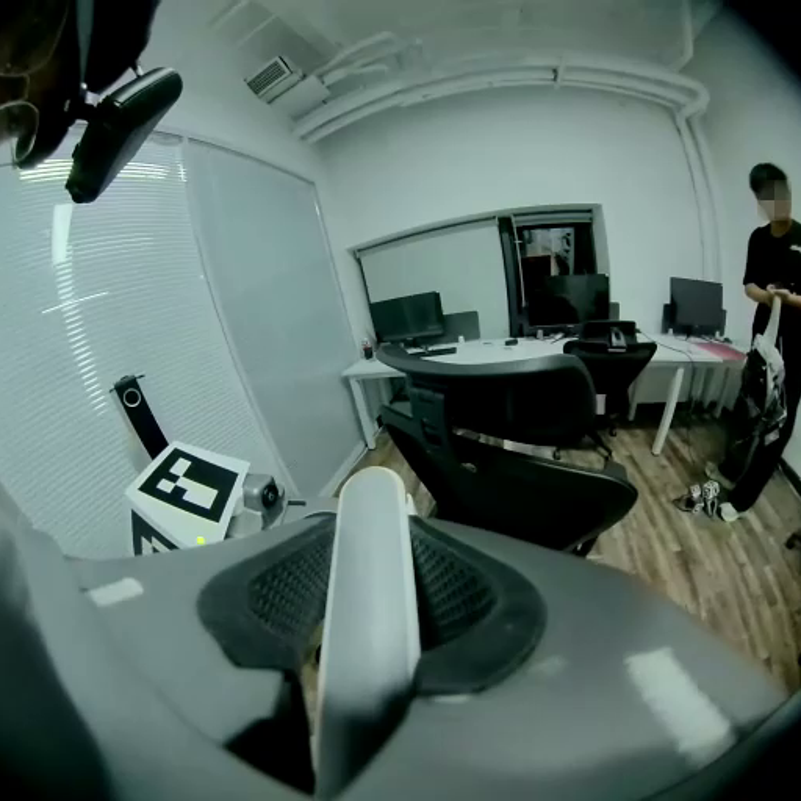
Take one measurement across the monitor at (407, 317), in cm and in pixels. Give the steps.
Real span ≈ 35.2 cm
Endpoints: (404, 298), (411, 339)
Span in pixels = √((411 - 404)² + (339 - 298)²) = 42 px
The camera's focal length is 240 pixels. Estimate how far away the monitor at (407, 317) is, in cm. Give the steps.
Distance = focal length × real span / span in pixels = 240 × 35.2 / 42 = 201.1 cm
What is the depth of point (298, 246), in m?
1.443
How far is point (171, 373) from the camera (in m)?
0.790
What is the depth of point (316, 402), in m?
1.640
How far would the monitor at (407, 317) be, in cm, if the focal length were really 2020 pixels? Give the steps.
Distance = focal length × real span / span in pixels = 2020 × 35.2 / 42 = 1693.0 cm
